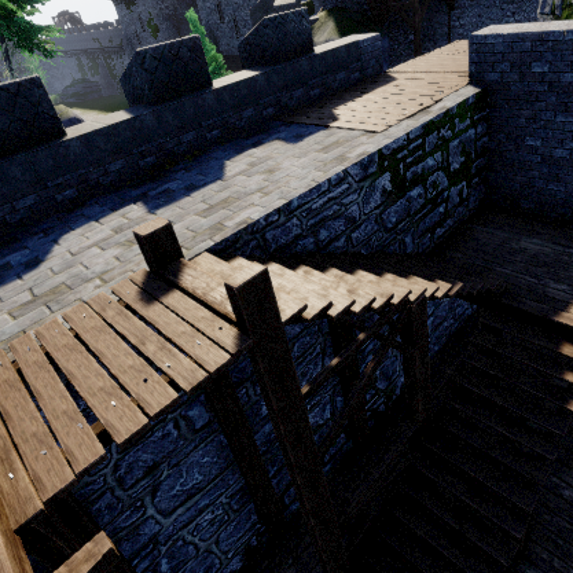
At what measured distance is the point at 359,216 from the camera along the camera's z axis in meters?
7.24

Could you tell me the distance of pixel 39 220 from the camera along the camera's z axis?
7.36 meters

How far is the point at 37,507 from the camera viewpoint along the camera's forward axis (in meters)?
2.93

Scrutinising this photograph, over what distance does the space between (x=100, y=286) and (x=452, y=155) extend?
705cm

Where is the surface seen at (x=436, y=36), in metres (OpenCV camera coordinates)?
(8.65, -14.45, 23.44)

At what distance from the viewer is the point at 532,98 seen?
827cm

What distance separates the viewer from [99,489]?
5646mm

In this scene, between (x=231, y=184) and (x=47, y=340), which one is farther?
(x=231, y=184)

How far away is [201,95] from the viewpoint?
27.4ft

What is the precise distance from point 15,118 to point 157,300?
4605 millimetres

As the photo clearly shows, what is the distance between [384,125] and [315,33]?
19.2 meters

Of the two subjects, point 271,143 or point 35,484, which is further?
point 271,143

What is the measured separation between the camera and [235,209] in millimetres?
6225

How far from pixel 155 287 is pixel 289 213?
89.9 inches

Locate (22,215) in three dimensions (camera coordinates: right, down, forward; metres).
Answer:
(-4.15, -1.18, 7.18)

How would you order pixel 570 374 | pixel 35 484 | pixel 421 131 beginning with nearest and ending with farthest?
pixel 35 484 → pixel 570 374 → pixel 421 131

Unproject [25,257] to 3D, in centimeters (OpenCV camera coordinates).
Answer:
(-357, -45, 631)

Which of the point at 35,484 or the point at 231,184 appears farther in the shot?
the point at 231,184

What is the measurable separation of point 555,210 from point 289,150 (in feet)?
20.1

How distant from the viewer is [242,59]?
10153 mm

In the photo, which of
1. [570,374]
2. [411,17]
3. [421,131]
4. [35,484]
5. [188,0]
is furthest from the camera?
[188,0]

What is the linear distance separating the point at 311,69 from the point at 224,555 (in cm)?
985

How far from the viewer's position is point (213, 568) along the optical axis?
7.71 meters
